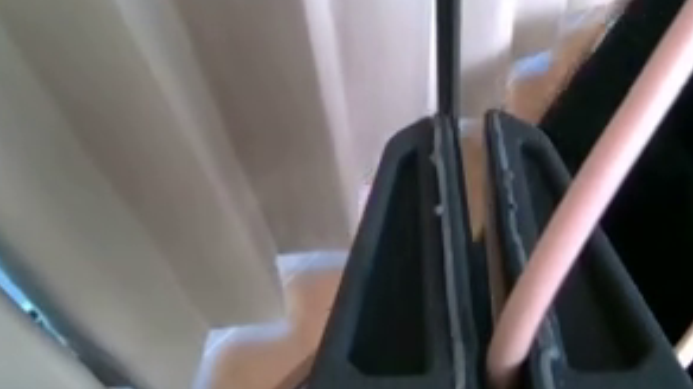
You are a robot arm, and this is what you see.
Q: What's the camera depth reading for the surface at 81,134?
A: approximately 84.2 cm
Q: What depth would a depth sensor at the camera report for the surface at 186,259?
A: approximately 107.7 cm
Q: Compute the depth of the surface at 293,150 in camera coordinates.
A: approximately 106.8 cm
Q: Estimate the camera's range to the surface at 105,292.
A: approximately 93.7 cm
Q: Compute the depth of the surface at 494,55 in camera coordinates.
A: approximately 128.3 cm
Q: From this vantage point, how far off is the surface at 342,181?
A: approximately 114.3 cm
Q: Tell me the distance between the surface at 293,150 and the surface at 494,55.
A: approximately 42.4 cm
Q: Distance between the surface at 155,328 and the surface at 342,181 please
A: approximately 32.9 cm
